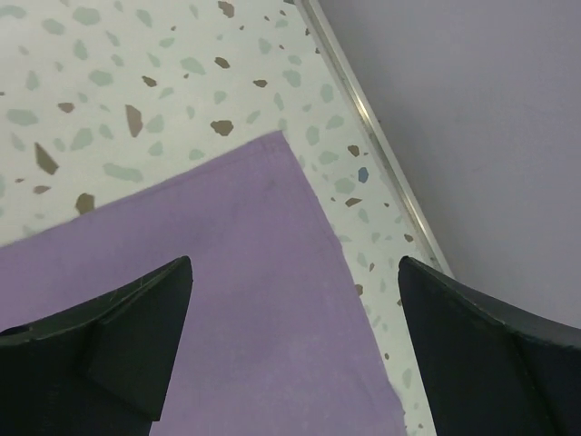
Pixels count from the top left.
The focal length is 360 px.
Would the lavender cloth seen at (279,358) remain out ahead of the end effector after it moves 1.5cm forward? Yes.
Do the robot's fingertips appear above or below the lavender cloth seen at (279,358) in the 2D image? Above.
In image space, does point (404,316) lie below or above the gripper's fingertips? Below.
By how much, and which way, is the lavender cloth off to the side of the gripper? Left by 1.6cm.
